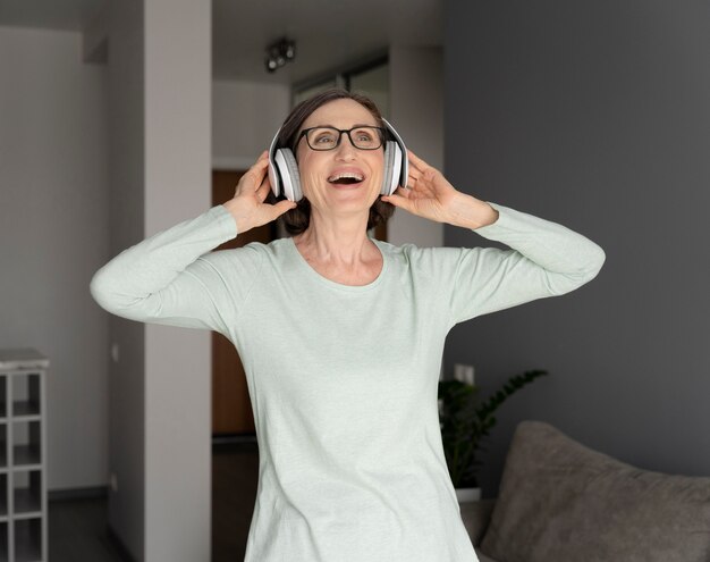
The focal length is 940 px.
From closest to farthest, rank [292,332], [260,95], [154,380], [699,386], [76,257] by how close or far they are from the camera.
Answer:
[292,332] < [699,386] < [154,380] < [76,257] < [260,95]

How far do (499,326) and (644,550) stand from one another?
149 cm

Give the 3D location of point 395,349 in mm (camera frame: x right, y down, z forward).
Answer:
(58, 99, 1359)

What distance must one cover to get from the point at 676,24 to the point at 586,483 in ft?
4.72

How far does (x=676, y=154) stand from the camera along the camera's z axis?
115 inches

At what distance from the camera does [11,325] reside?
579 cm

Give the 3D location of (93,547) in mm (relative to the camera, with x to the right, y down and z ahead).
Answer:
(-1375, 1402, 4938)

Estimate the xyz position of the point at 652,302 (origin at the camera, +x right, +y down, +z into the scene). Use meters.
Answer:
(0.95, 0.07, 3.01)

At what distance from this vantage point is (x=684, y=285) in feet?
9.42

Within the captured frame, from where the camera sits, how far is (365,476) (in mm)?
1279

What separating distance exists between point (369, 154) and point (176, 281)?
1.13 feet

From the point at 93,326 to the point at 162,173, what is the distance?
217 centimetres

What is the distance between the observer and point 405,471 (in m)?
1.31

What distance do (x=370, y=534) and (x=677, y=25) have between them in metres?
2.22

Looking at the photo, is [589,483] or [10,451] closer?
[589,483]

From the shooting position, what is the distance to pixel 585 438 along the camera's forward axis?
3361 mm

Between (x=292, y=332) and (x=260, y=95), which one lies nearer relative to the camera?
(x=292, y=332)

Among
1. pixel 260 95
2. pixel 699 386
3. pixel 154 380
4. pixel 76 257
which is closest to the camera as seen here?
pixel 699 386

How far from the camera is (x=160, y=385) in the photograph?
416cm

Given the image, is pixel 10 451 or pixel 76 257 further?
pixel 76 257

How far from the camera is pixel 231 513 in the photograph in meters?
5.49

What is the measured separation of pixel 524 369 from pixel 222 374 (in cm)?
434

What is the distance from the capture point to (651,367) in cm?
302
